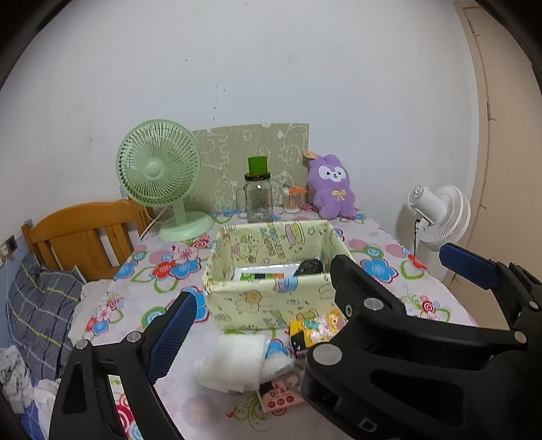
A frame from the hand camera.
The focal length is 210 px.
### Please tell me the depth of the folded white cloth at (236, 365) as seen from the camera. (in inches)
7.6 inches.

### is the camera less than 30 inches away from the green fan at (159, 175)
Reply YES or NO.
YES.

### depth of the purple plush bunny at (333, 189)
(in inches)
23.0 inches.

